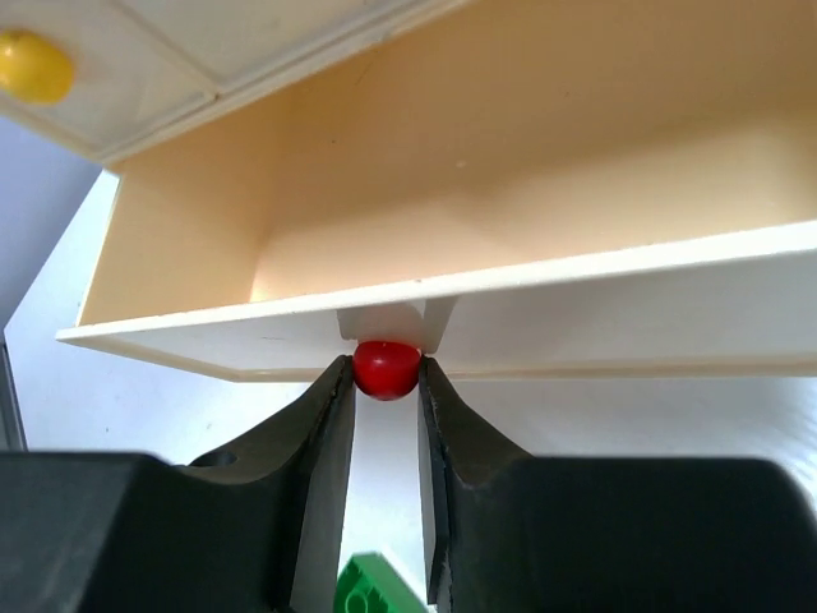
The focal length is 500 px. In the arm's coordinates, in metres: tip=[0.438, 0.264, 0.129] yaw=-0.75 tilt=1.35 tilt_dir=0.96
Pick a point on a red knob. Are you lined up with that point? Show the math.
Red knob: at (386, 367)
Spot straight below the gripper: (387, 369)
Error right in the picture: about 0.008 m
Error up in the picture: about -0.005 m
Picture right, in the arm's axes = (cos(yaw), sin(yaw)) = (cos(-0.75), sin(-0.75)) = (0.732, -0.682)
Picture up, in the arm's axes = (-sin(yaw), cos(yaw)) = (0.682, 0.732)
Move = error right * picture right + error up * picture up = 0.008 * (0.732, -0.682) + (-0.005) * (0.682, 0.732) = (0.002, -0.009) m
New position = tip + move = (0.438, 0.264) + (0.002, -0.009) = (0.440, 0.255) m
Length of the move = sqrt(0.002^2 + (-0.009)^2) = 0.009 m
Lined up (within 0.02 m)? 0.009 < 0.02, so yes
